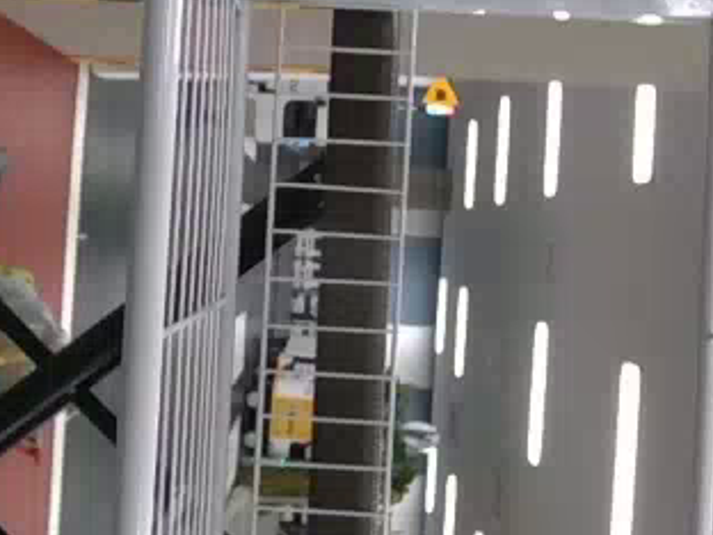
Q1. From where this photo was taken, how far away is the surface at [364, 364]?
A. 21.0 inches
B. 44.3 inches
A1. A

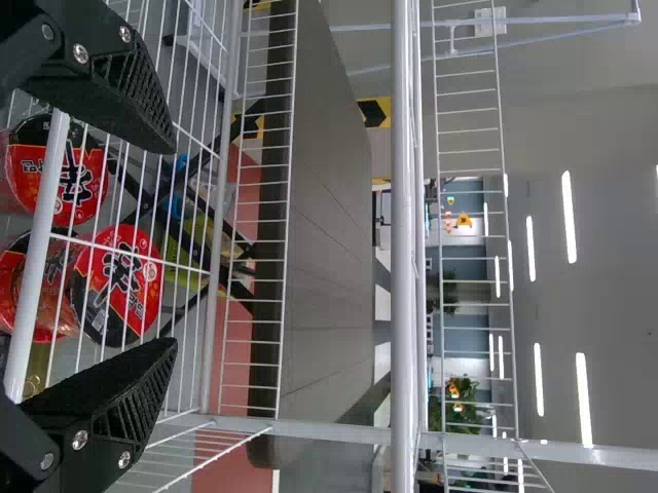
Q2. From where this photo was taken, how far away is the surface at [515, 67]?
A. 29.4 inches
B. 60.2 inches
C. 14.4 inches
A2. B

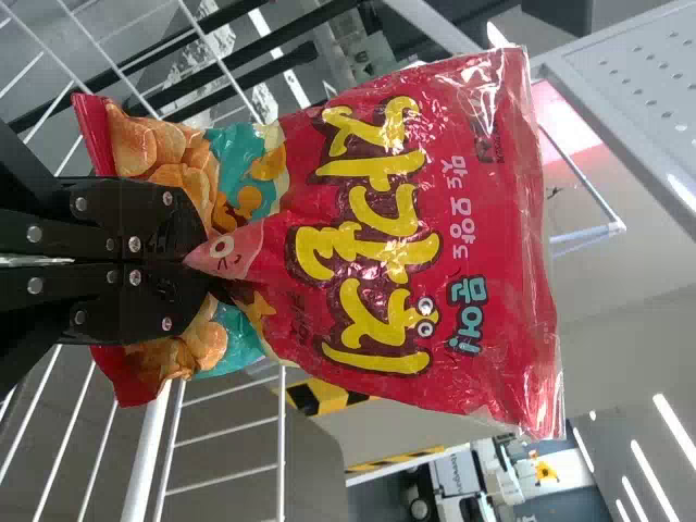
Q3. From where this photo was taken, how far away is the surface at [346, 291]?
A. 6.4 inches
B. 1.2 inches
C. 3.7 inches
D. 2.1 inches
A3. A

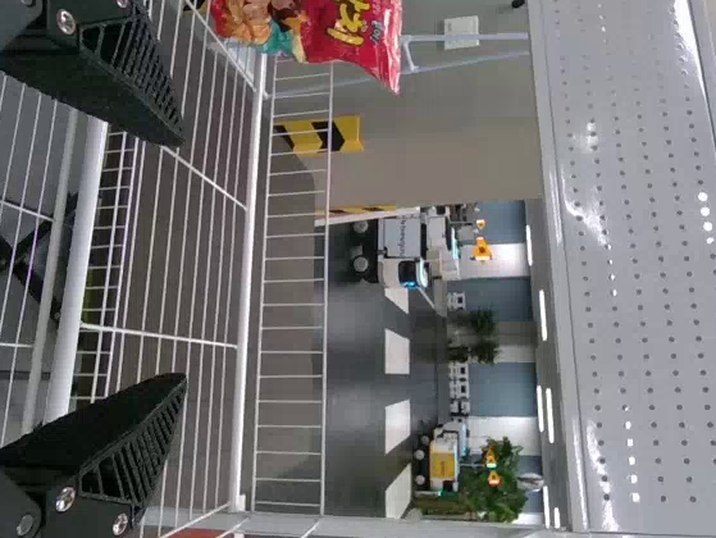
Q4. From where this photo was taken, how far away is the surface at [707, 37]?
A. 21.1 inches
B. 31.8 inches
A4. A

